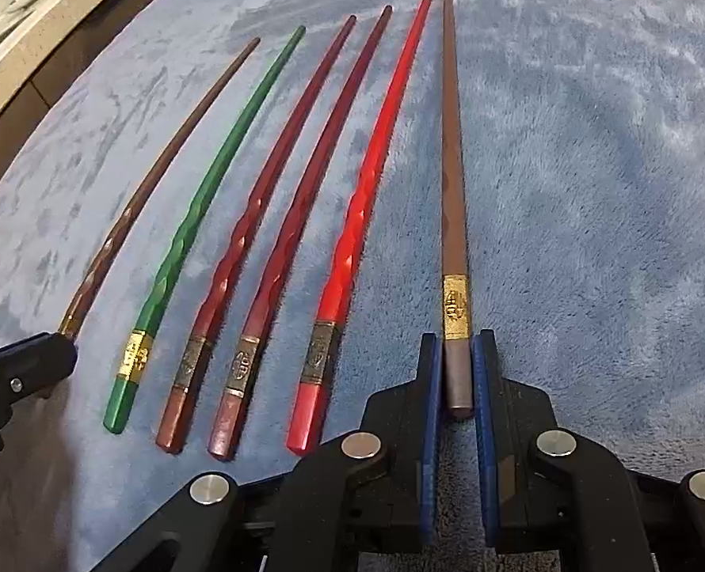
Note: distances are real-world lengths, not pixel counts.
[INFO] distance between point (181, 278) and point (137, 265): 3.3 cm
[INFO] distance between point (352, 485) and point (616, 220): 11.0 cm
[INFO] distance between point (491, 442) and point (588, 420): 4.3 cm
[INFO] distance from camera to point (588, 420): 10.7 cm
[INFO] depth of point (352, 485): 7.3 cm
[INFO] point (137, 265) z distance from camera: 20.6 cm
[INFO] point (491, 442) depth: 8.0 cm
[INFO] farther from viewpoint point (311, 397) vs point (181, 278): point (181, 278)
